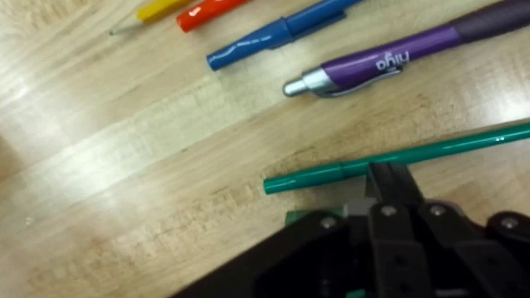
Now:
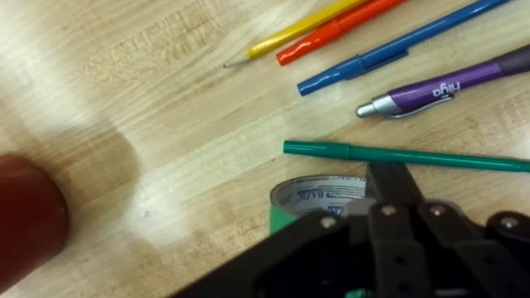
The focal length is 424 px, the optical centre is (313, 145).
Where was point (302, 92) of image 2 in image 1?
[214, 66]
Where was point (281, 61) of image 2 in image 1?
[184, 26]
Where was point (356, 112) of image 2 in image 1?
[284, 90]
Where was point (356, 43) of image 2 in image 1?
[280, 1]
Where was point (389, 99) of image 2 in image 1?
[323, 74]
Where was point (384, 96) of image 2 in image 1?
[316, 70]
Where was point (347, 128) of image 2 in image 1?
[274, 109]
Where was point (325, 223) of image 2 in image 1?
on the gripper
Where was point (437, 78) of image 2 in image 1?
[383, 47]
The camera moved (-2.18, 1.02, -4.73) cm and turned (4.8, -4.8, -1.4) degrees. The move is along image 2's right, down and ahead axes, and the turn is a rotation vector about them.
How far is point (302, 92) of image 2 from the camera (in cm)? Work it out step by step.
In image 1: (214, 66)
Lens distortion: small
With the camera's turn undone = (214, 66) rotated by (-4.8, 4.8, 1.4) degrees = (253, 101)
Parallax in x = 253 − 302 = -49 px
Pixels from centre = 253 − 313 = -60 px
Depth = (focal length × move right − pixels from centre × move ahead) / parallax = (424 × (-2.18) − (-60) × (-4.73)) / (-49) = (-924.32 − 283.8) / (-49) = -1208.12 / (-49) = 24.7 cm
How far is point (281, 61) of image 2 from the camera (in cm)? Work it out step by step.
In image 1: (184, 26)
Lens distortion: small
With the camera's turn undone = (184, 26) rotated by (-4.8, 4.8, 1.4) degrees = (226, 63)
Parallax in x = 226 − 281 = -55 px
Pixels from centre = 226 − 313 = -87 px
Depth = (focal length × move right − pixels from centre × move ahead) / parallax = (424 × (-2.18) − (-87) × (-4.73)) / (-55) = (-924.32 − 411.51) / (-55) = -1335.83 / (-55) = 24.3 cm
